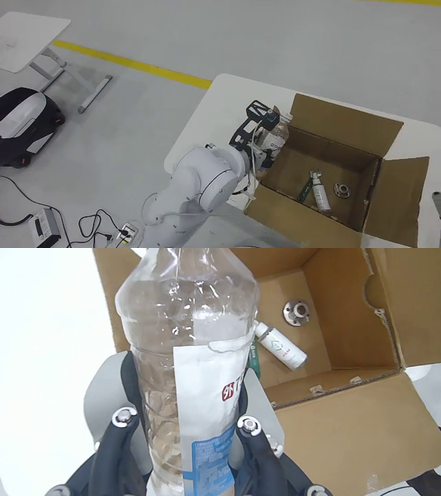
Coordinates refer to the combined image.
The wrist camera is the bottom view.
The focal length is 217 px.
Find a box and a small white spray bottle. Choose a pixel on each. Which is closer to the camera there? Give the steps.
Box: at (360, 350), depth: about 33.9 cm
Small white spray bottle: at (281, 350), depth: about 41.6 cm
Comparison: 33.9 < 41.6
Answer: box
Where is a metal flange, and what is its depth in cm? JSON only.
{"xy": [296, 311], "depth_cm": 42.7}
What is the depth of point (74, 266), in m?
0.451
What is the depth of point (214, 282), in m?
0.082
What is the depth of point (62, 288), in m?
0.450
